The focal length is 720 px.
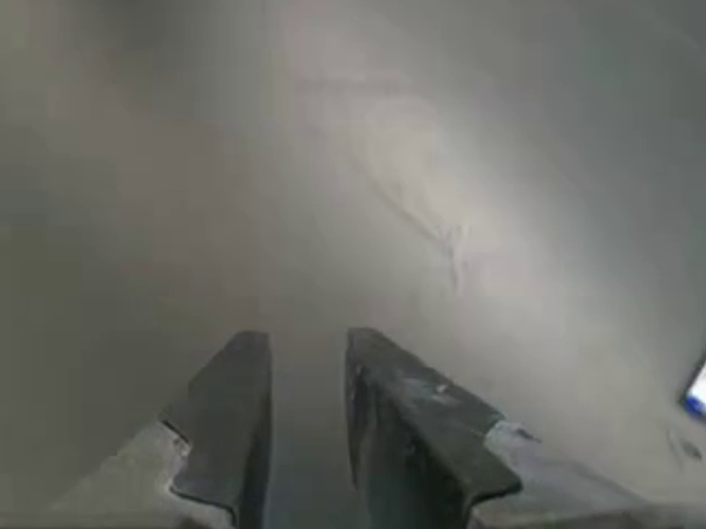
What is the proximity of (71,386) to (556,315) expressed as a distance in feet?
0.461

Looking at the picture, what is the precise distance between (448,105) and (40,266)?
0.136 m

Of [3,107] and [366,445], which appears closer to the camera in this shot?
[366,445]

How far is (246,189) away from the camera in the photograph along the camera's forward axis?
8.64 inches

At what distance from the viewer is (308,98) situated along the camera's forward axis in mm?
225

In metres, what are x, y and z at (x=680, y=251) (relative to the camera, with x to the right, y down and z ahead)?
(0.086, -0.004, 0.209)

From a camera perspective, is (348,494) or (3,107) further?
(3,107)

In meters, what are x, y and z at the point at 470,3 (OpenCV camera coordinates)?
(0.036, -0.082, 0.230)

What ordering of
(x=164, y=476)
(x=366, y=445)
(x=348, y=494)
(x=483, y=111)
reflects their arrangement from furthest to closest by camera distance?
1. (x=483, y=111)
2. (x=348, y=494)
3. (x=366, y=445)
4. (x=164, y=476)

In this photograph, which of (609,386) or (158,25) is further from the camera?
(158,25)

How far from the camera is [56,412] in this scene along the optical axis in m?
0.207

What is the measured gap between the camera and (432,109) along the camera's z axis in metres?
0.222

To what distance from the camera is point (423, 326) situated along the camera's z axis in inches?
8.17

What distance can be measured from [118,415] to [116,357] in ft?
0.056

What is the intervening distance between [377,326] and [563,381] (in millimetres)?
50

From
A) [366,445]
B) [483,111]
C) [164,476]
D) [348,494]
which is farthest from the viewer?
[483,111]

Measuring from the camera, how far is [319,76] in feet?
0.744

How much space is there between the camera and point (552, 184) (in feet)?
0.706

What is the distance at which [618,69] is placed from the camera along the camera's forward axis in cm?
22.2

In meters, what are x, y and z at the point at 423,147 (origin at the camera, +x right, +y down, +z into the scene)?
(0.020, -0.035, 0.220)

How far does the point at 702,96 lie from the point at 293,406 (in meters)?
0.145

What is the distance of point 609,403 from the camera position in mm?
201

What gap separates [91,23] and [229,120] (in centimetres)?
6.5
